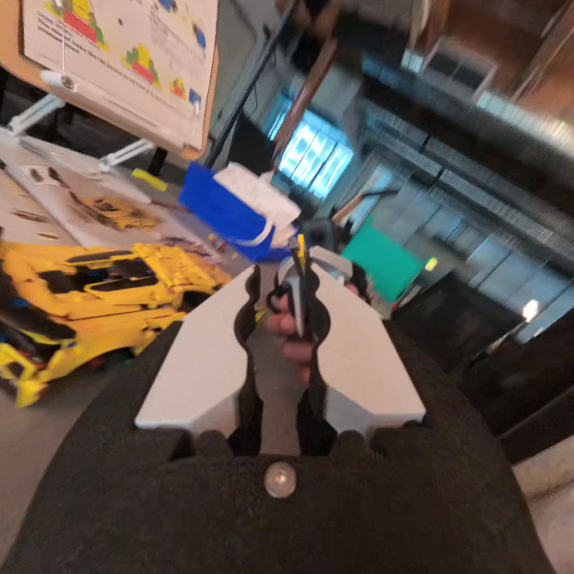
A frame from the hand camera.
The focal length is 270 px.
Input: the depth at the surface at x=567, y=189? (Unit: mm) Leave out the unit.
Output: 4005
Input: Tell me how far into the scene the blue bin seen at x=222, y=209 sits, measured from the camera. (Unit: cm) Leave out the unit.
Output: 63.9
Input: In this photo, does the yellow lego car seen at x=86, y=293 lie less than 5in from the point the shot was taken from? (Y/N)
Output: N
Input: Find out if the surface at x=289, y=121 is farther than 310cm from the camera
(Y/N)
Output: Y
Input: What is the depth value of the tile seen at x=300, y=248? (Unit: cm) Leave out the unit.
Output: 15.8
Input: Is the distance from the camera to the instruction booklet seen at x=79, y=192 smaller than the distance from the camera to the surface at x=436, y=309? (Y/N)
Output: Y
